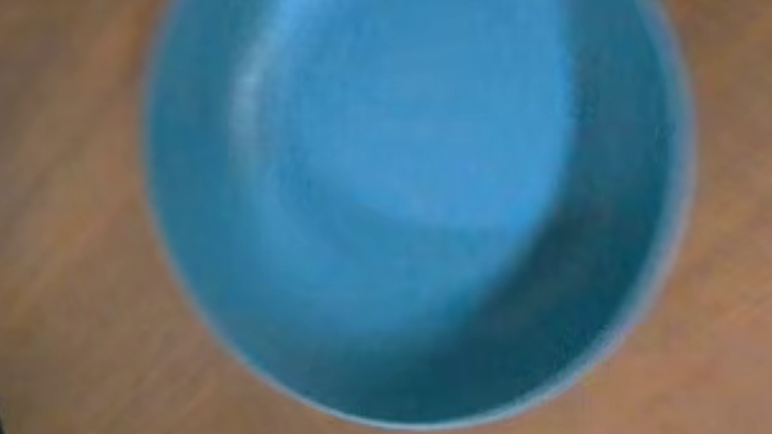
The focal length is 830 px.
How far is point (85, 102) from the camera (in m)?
0.393
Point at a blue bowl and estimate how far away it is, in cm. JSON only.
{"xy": [422, 143], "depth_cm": 32.9}
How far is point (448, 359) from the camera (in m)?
0.316
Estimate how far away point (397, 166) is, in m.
0.334
